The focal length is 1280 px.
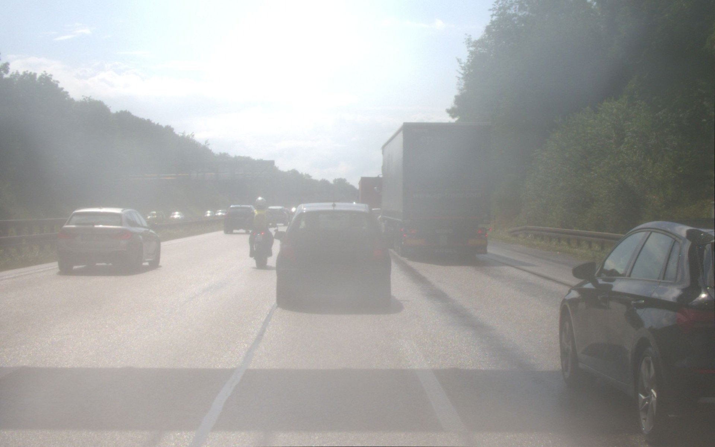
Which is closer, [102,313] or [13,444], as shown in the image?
[13,444]

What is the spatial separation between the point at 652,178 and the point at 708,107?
3.58 metres

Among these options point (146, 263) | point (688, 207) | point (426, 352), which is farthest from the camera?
point (688, 207)

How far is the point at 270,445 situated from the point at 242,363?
13.9ft

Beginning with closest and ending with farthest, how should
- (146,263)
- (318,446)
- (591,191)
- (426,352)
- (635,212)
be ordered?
(318,446), (426,352), (146,263), (635,212), (591,191)

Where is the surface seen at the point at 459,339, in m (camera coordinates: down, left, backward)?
(1.36, -1.18, -14.47)

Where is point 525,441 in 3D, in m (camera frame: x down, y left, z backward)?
(1.44, -1.11, -8.31)

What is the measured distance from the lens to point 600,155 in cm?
5951

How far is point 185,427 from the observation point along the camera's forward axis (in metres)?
8.80

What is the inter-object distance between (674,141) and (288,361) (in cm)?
4059

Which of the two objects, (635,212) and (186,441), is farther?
(635,212)

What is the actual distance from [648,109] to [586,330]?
4465 centimetres

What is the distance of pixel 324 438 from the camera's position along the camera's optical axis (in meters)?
8.42

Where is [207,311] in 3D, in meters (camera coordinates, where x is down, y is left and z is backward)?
(1.30, 2.09, -18.02)

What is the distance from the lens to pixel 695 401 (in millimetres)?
7235

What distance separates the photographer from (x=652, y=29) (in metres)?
49.7

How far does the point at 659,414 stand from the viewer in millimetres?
8000

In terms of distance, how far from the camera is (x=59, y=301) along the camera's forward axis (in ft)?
65.6

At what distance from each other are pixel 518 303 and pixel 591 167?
41429 mm

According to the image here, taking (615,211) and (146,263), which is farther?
(615,211)

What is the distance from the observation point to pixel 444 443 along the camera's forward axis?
27.3ft

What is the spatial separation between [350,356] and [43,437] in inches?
189

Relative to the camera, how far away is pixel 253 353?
13228mm
